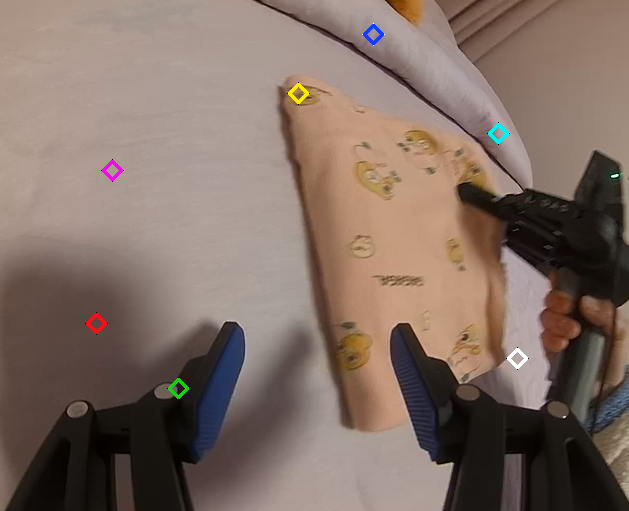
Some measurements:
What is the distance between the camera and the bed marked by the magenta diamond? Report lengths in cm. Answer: 12.6 cm.
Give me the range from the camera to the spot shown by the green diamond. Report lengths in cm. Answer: 7.6 cm.
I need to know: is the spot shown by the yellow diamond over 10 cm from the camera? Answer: Yes.
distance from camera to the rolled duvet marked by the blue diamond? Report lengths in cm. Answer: 34.6 cm.
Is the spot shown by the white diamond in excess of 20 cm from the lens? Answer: Yes.
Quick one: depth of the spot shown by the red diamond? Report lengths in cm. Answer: 10.2 cm.
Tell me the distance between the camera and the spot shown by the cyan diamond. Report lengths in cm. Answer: 55.5 cm.
